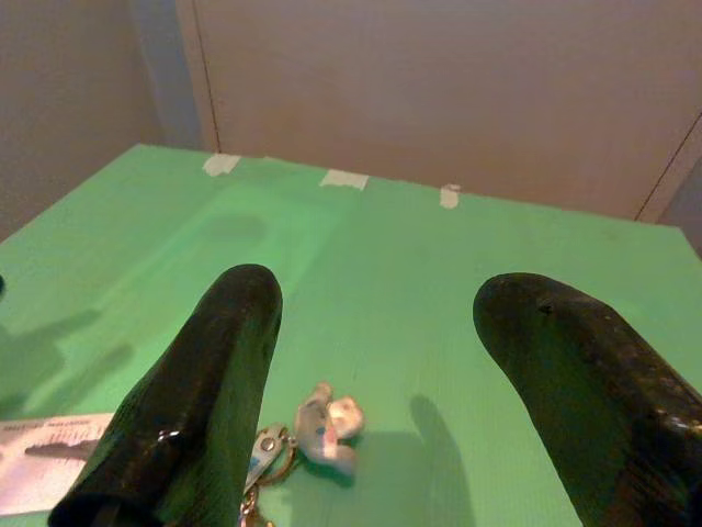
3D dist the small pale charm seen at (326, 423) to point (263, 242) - 19 centimeters
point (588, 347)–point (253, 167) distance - 44 centimeters
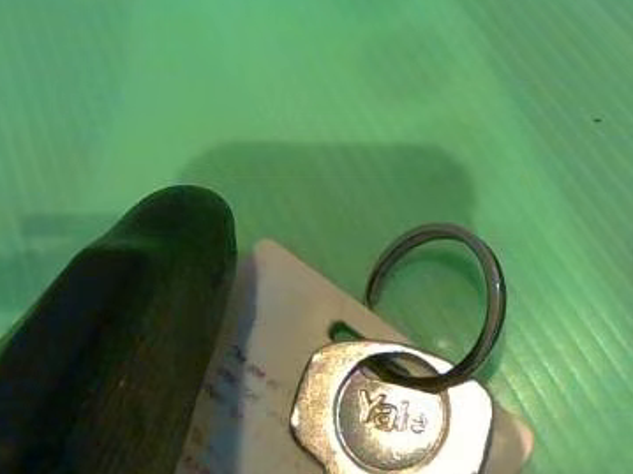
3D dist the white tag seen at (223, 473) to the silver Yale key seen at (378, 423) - 2 centimeters
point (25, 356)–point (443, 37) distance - 9 centimeters
